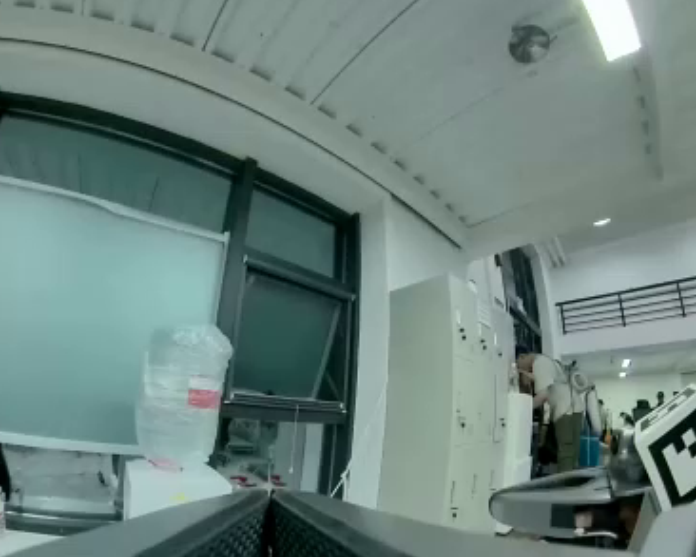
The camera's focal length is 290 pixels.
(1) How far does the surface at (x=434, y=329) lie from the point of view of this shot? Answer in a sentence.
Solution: It's 1.58 m away.
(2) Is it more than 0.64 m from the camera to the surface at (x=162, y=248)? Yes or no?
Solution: yes
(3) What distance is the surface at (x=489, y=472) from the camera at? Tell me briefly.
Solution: Somewhere near 1.51 m.
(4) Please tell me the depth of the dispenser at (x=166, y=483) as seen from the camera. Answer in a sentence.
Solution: I'd estimate 0.53 m.
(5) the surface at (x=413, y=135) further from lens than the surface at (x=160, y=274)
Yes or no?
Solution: yes
